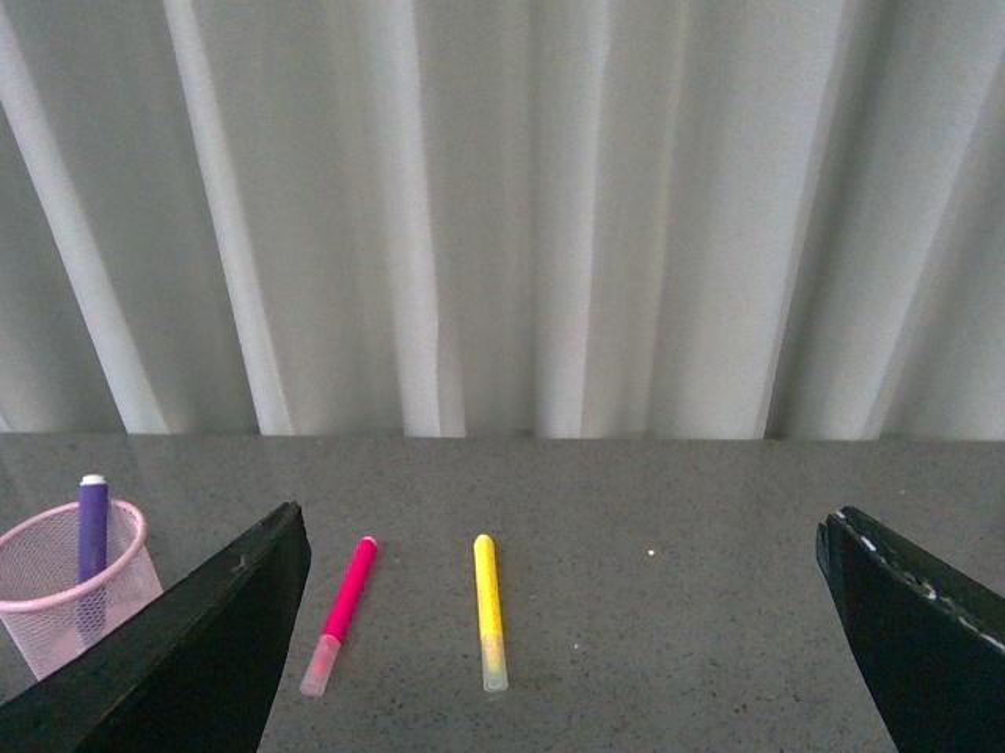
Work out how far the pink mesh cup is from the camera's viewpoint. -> 33.3 centimetres
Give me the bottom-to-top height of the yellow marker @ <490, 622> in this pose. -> 1.6 centimetres
